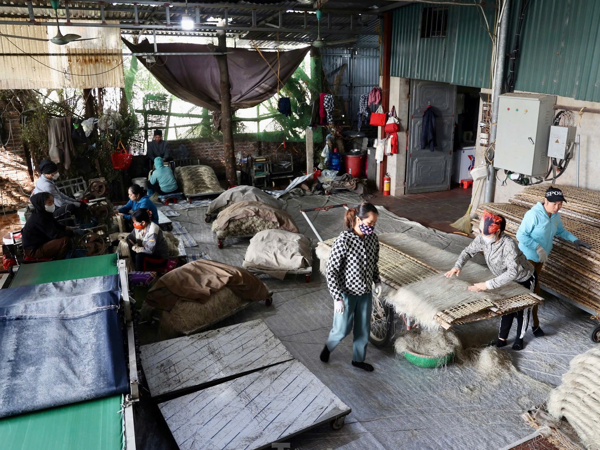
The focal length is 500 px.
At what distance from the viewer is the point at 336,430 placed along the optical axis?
4361 mm

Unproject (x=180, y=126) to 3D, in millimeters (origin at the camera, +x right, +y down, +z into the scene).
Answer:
(-3331, -2749, 14159)

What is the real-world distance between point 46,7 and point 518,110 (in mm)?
8512

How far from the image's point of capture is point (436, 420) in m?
4.46

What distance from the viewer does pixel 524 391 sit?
478cm

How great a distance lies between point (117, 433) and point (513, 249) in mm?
3840

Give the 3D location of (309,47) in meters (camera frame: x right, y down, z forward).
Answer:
(0.24, -4.33, 12.25)

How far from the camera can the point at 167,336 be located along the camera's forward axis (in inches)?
227

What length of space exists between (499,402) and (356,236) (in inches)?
81.4

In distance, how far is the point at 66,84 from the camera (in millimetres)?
10567

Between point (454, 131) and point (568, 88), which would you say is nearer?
point (568, 88)

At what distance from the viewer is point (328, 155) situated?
1323 cm

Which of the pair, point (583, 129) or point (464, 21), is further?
point (464, 21)

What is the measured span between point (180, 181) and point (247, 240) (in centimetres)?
401

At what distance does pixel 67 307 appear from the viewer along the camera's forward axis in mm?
4297

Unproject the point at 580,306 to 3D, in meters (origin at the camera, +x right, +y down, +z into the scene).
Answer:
(3.20, 0.93, 5.58)

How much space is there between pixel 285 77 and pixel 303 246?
251 inches

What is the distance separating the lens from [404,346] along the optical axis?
17.3 feet

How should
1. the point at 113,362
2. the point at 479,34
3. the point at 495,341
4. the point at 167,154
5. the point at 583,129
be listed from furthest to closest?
the point at 167,154 → the point at 479,34 → the point at 583,129 → the point at 495,341 → the point at 113,362

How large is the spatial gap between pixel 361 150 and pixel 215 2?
5.30 meters

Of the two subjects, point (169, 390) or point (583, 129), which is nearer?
point (169, 390)

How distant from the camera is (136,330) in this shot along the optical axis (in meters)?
5.18

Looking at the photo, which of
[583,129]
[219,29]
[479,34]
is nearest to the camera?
[583,129]
